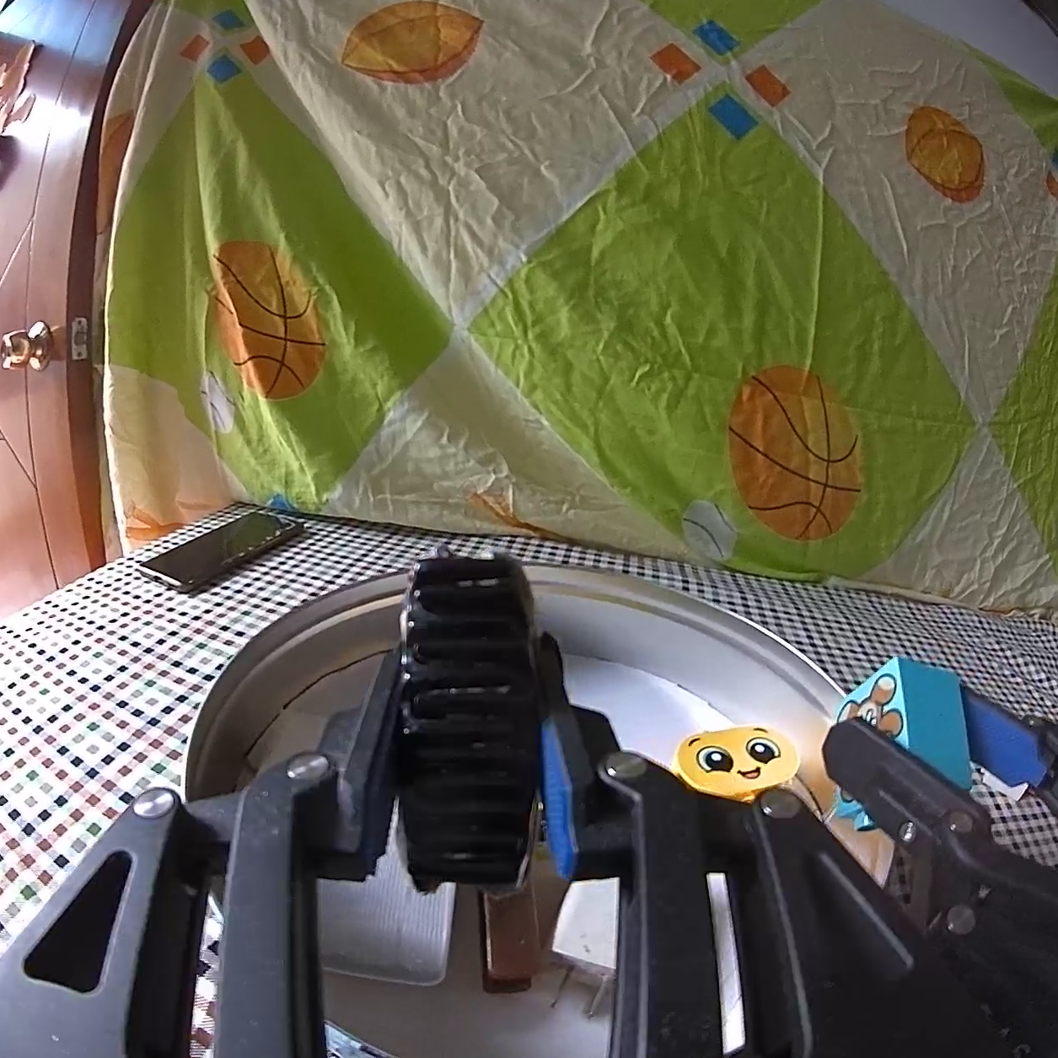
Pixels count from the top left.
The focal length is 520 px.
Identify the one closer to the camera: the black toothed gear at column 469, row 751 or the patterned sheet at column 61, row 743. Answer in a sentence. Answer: Comparing how far the black toothed gear at column 469, row 751 and the patterned sheet at column 61, row 743 are from the camera, the nearer is the black toothed gear.
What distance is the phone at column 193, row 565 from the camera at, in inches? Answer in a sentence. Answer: In this image, the depth of the phone at column 193, row 565 is roughly 15.4 inches.
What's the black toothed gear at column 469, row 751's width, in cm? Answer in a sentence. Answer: The width across the black toothed gear at column 469, row 751 works out to 2.7 centimetres.
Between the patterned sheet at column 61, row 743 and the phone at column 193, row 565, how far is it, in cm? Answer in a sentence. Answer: In the real scene, the phone at column 193, row 565 and the patterned sheet at column 61, row 743 are separated by 21.7 centimetres, point to point.
